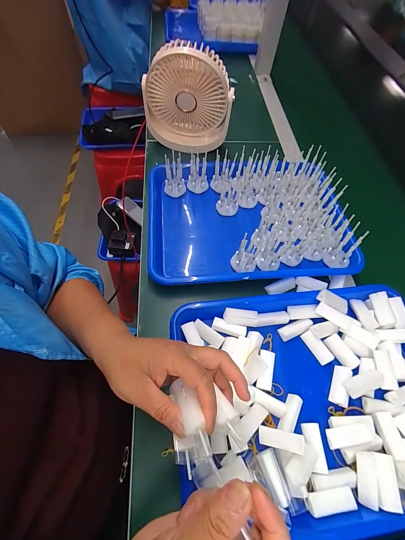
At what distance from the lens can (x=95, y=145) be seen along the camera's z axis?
854 millimetres

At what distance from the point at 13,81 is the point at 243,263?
1.558m

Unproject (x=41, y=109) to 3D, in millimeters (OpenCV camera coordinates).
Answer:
(-830, -828, 1287)

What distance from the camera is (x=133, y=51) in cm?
96.5

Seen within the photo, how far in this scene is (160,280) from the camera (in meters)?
0.350

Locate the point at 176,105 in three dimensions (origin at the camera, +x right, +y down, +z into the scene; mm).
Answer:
(-47, -295, 447)

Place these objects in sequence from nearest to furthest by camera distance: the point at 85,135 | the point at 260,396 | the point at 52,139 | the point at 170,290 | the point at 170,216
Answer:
the point at 260,396 → the point at 170,290 → the point at 170,216 → the point at 85,135 → the point at 52,139

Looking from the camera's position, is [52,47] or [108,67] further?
[52,47]

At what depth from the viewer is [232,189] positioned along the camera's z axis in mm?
462

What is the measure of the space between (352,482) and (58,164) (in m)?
1.736

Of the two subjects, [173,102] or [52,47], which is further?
[52,47]

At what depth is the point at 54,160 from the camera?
1.427m

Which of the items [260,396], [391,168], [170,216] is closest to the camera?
[260,396]

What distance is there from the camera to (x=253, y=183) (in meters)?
0.474

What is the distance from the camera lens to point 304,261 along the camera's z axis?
1.342 ft

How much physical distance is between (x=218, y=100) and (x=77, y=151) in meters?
1.327

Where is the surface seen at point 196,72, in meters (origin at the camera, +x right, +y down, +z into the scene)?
(-0.010, -0.339, 0.429)

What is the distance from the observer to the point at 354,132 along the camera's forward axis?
1.032m

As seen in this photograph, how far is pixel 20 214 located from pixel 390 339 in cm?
49.0

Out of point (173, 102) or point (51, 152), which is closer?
point (173, 102)

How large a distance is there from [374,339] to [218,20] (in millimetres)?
876

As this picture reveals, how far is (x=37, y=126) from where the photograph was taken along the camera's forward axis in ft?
4.491

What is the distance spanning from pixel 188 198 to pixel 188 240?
9.5 centimetres
